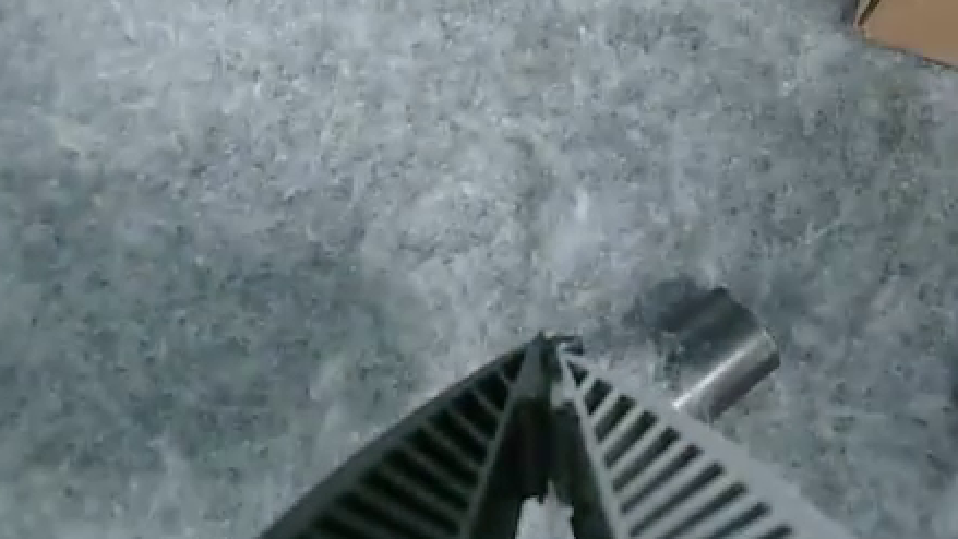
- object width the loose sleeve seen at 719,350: 1.7 centimeters
